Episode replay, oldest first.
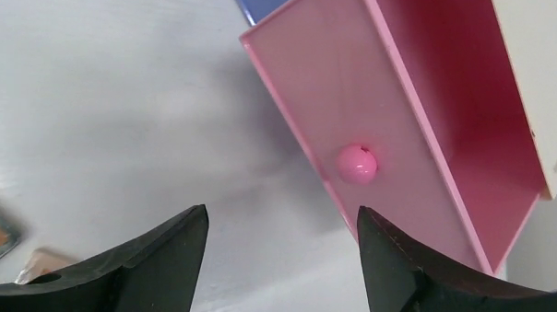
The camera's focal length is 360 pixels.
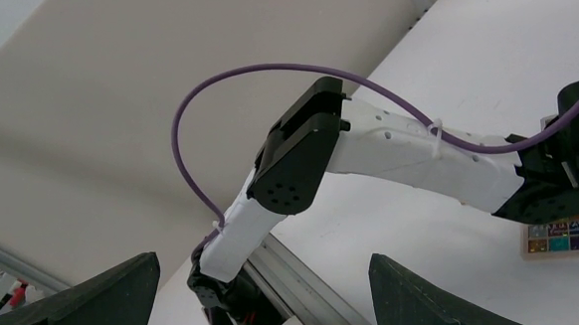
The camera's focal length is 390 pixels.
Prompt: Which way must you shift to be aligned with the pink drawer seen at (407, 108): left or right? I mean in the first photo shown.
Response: Right

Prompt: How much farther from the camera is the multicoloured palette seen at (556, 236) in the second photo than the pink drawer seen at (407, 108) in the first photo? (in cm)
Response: 28.3 centimeters

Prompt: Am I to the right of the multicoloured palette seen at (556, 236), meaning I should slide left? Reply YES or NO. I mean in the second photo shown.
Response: NO

